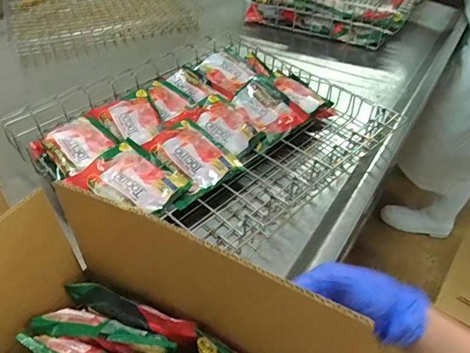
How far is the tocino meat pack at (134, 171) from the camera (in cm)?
63.4
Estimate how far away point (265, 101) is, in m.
0.757
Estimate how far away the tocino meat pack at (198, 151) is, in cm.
67.7
